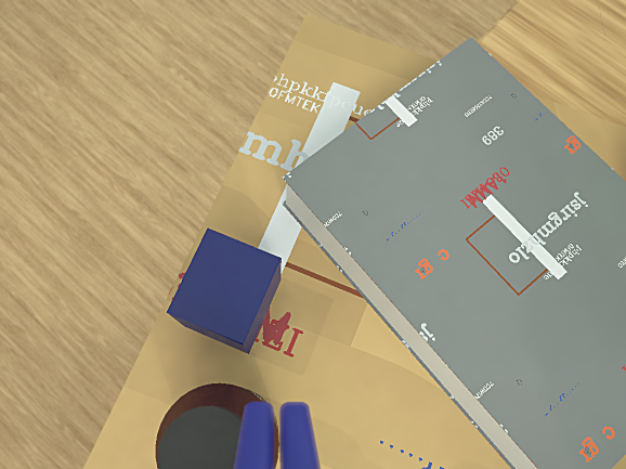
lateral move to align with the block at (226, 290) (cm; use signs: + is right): -2.2
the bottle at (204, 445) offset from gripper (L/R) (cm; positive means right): -2.3
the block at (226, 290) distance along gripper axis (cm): 13.4
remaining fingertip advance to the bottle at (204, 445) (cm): 5.2
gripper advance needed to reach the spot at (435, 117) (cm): 20.5
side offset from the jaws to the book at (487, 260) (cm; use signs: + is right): 10.3
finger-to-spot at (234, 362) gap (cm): 18.2
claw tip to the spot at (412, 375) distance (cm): 19.3
